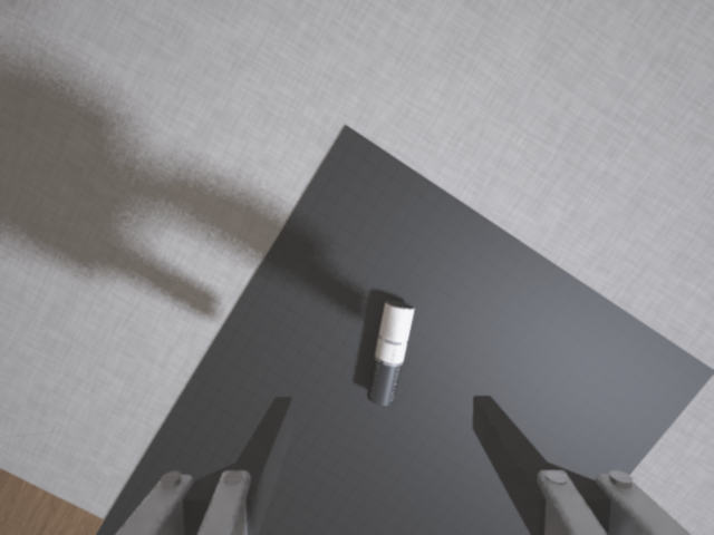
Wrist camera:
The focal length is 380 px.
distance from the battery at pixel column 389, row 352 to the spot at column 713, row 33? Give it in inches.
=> 8.2 in
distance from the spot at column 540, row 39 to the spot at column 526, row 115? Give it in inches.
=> 1.3 in
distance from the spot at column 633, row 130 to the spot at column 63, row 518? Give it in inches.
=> 71.5 in
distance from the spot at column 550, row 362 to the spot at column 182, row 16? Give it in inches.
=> 9.7 in
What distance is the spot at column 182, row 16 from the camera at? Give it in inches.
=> 6.9 in
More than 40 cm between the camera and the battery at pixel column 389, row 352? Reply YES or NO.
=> NO
